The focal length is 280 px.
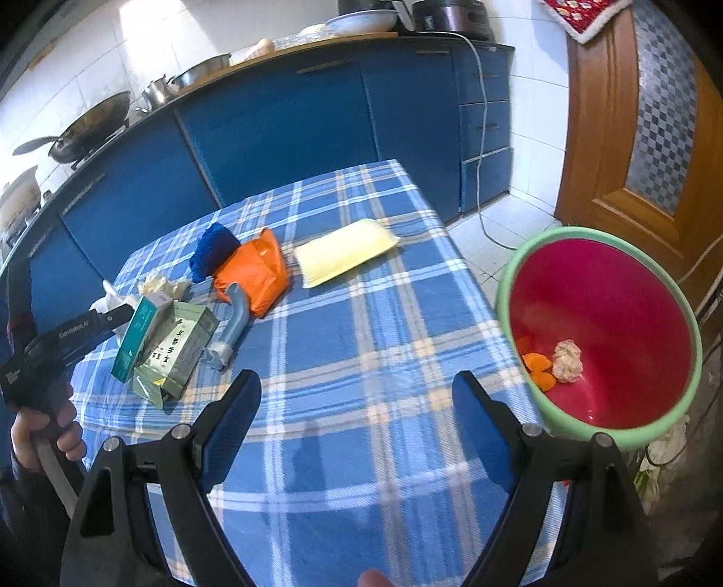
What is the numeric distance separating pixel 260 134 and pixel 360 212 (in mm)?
439

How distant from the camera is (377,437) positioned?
0.146 meters

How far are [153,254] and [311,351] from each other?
1.332 ft

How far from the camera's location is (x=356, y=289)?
9.01 inches

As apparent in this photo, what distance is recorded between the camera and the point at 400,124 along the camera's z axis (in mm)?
717

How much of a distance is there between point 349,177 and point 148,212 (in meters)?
0.496

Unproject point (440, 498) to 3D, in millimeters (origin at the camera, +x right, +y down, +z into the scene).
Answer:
(44, 106, 114)

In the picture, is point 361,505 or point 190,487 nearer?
point 190,487

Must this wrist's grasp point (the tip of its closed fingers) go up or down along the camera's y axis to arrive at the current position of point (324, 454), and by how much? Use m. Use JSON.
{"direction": "down", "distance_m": 0.056}

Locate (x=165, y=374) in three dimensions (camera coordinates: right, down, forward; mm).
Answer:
(-159, 62, 181)

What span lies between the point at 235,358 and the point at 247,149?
55.1cm

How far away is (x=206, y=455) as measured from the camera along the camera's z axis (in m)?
0.060

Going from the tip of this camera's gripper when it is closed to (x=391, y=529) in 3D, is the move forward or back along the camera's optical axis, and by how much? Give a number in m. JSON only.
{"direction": "back", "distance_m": 0.021}

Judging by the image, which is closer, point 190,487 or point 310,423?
point 190,487

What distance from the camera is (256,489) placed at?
0.442 feet

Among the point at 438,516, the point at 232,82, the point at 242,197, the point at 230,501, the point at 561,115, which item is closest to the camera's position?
the point at 438,516

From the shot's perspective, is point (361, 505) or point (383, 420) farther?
point (383, 420)

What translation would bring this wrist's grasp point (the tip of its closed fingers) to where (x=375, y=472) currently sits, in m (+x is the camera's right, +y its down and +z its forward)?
(0.009, 0.060, 0.003)

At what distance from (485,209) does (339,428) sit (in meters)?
1.299

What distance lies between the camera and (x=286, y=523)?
0.388ft

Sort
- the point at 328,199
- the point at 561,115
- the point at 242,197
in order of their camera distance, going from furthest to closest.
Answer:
the point at 561,115 → the point at 242,197 → the point at 328,199

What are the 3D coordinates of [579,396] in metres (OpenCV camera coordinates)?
(0.360, 0.159, 0.323)

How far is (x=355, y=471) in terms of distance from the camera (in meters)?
0.135

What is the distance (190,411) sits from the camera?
18.1 cm

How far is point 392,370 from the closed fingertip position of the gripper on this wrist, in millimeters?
50

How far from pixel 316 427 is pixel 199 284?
9.05 inches

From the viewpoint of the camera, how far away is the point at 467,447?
0.130 m
